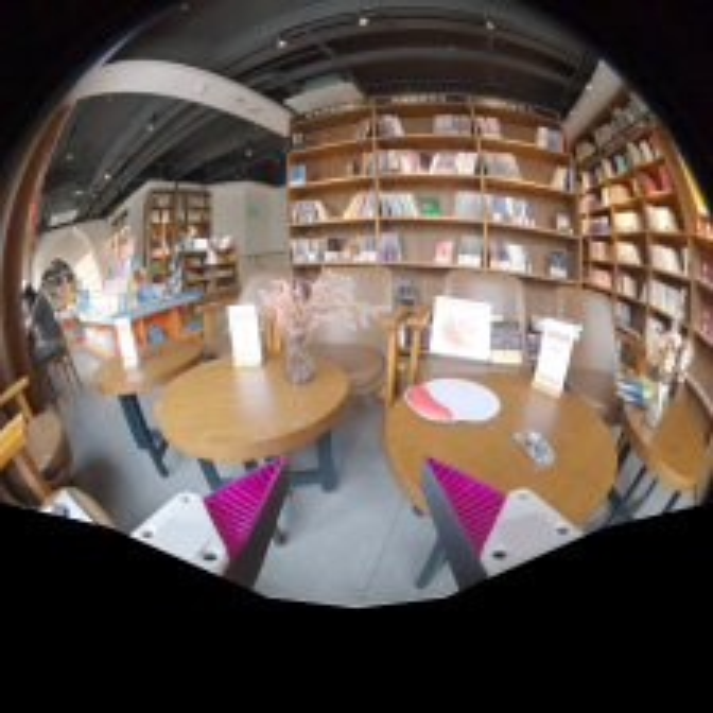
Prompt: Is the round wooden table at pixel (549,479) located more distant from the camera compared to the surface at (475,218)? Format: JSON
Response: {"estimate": false}

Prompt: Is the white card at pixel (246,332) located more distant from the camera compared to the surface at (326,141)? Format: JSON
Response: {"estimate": false}

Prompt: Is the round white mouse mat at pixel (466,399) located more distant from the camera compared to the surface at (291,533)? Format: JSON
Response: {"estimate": false}

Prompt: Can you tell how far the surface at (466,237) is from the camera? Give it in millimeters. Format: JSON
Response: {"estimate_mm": 1999}

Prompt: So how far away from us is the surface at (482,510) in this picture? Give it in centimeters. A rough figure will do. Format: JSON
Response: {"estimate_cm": 9}

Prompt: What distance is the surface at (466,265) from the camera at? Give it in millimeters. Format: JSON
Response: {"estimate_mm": 2061}

